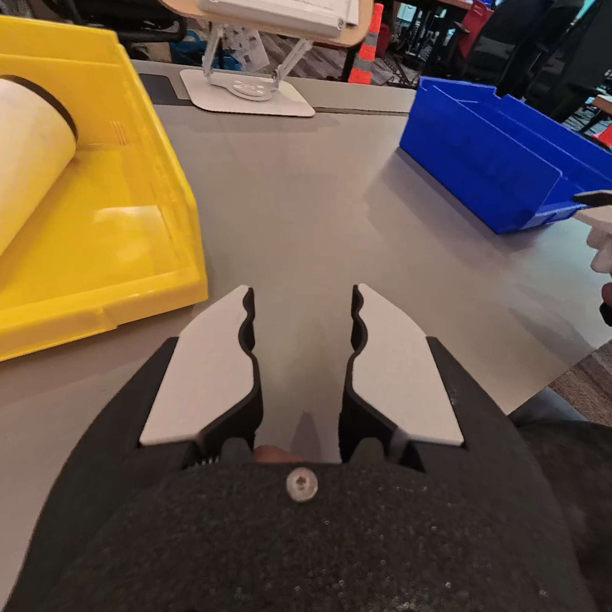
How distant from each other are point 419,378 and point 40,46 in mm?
421

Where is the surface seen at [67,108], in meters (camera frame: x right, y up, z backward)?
(-0.257, 0.213, -0.277)

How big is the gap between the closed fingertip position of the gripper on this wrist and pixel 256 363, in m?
0.070

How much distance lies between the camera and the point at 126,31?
118.5 centimetres

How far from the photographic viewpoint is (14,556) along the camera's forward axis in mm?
127

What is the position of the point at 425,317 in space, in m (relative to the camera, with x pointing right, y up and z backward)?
(0.125, -0.013, -0.270)

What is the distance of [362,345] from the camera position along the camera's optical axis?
8.8 centimetres

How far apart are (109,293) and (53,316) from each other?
0.029 metres

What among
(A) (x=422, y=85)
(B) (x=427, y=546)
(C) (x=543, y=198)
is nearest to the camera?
(B) (x=427, y=546)

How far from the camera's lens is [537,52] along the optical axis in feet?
7.698

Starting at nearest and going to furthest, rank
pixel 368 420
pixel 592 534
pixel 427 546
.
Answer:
pixel 427 546, pixel 368 420, pixel 592 534

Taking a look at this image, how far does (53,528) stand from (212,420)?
0.101ft

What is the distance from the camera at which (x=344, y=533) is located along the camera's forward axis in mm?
43

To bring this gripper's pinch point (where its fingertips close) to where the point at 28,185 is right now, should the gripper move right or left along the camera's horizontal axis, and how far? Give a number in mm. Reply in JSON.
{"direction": "left", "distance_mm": 226}

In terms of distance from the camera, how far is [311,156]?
411mm

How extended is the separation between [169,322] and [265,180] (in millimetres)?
237

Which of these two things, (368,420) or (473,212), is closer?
(368,420)

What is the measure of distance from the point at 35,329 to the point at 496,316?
39.9 cm

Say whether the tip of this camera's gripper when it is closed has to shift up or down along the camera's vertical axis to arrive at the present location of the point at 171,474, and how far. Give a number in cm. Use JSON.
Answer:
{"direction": "down", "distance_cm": 4.5}

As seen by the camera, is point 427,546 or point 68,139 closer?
point 427,546

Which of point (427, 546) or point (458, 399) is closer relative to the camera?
point (427, 546)

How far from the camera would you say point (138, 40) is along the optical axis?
1.216m

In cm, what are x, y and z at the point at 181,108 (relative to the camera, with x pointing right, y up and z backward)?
(-19.9, 31.5, -40.9)

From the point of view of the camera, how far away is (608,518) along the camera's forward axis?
24.7 cm

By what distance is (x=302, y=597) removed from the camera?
0.121ft

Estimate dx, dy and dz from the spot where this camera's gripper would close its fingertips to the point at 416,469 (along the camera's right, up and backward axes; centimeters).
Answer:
(2.7, -4.7, 8.5)

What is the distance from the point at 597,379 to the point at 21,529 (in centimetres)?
185.1
